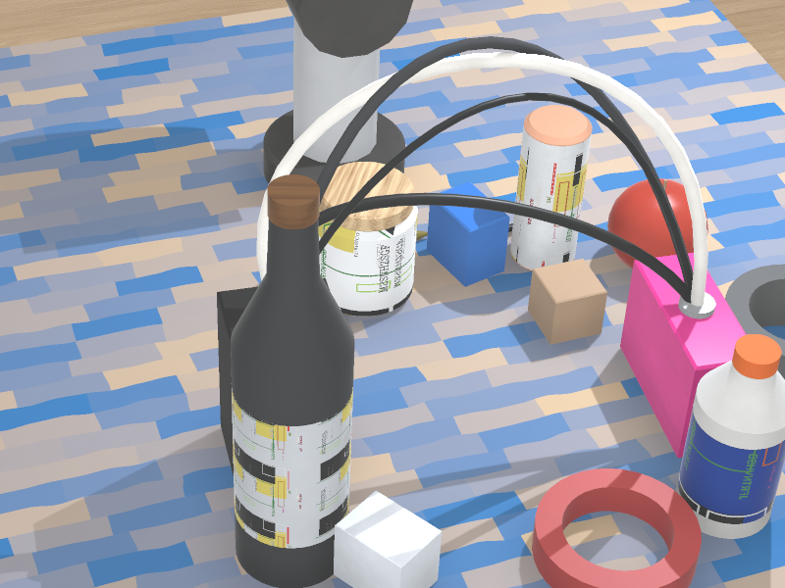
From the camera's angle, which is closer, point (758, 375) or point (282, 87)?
point (758, 375)

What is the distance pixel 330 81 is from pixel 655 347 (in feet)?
1.149

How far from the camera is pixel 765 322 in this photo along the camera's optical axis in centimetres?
140.2

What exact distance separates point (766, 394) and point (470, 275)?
325mm

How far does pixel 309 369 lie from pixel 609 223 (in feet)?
1.458

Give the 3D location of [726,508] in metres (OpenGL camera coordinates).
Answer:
(0.227, -0.146, -1.211)

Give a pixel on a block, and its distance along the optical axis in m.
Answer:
(386, 547), 1.146 m

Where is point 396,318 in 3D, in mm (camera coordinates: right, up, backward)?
(3, -20, -1395)

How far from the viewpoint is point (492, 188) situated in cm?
153.2

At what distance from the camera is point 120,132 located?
1.573 metres

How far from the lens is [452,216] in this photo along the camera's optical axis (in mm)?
1405

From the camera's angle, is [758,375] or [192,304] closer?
[758,375]

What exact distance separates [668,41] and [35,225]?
647mm

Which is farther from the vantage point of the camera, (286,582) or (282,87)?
(282,87)

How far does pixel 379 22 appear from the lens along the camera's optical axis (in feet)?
4.578

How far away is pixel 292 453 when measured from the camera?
1099mm

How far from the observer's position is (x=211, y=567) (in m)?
1.191

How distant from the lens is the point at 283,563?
3.821 ft
